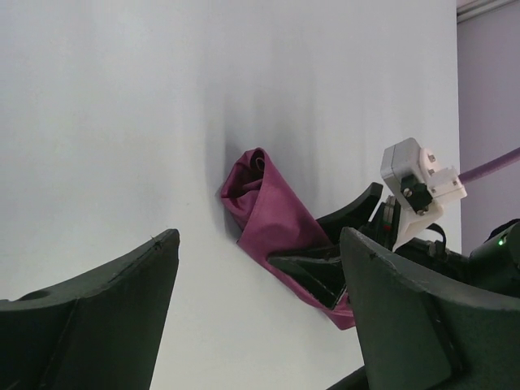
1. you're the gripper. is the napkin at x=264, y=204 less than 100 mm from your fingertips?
Nope
